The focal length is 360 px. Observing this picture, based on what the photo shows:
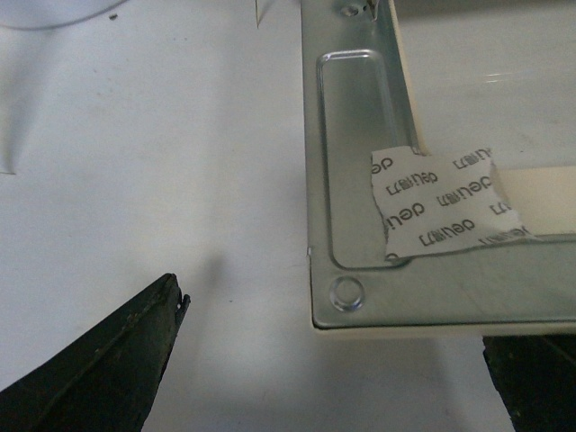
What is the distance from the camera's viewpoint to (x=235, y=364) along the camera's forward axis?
113 millimetres

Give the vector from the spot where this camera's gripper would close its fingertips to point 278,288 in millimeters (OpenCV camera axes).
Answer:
(-13, 5, 21)

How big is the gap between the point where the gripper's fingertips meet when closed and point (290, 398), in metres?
0.036

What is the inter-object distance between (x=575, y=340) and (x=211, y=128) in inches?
5.65

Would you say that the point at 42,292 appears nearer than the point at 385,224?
No

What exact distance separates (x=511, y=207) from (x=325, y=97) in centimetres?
5.6

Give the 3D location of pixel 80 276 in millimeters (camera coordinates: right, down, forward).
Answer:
(-77, 21, 132)

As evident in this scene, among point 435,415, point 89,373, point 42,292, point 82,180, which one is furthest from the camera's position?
point 82,180

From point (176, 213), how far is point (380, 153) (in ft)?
0.279

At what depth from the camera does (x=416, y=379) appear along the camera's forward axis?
0.106 m

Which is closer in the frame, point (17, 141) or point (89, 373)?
point (89, 373)

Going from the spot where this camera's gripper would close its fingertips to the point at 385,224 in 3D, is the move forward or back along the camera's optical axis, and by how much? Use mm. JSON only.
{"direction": "back", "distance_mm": 21}

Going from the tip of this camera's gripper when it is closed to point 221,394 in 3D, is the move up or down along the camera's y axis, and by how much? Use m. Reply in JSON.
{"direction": "down", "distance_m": 0.035}

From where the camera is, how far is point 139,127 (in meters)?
0.165

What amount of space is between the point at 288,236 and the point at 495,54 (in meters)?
0.132

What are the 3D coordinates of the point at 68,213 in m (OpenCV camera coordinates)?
(-0.090, -0.003, 0.146)

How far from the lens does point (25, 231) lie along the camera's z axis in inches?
5.68

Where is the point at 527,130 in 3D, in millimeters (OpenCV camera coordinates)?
(97, -37, 143)

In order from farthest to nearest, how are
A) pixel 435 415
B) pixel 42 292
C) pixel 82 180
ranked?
pixel 82 180 > pixel 42 292 > pixel 435 415

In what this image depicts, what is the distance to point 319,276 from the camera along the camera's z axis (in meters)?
0.077

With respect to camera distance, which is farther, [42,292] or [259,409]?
[42,292]

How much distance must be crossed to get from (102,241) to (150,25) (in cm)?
13.4

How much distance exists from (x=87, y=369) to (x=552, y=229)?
3.78 inches

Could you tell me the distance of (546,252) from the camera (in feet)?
0.235

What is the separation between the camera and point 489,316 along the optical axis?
6.6cm

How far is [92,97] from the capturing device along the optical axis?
17.8cm

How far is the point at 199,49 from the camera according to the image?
0.187 metres
